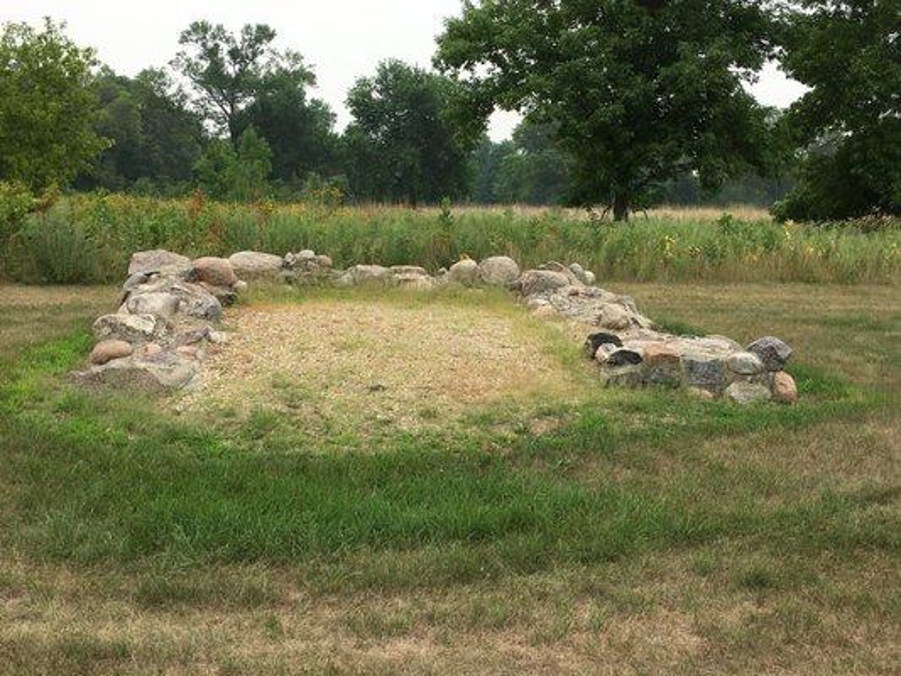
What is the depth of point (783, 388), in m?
6.445
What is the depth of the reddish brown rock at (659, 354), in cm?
660.9
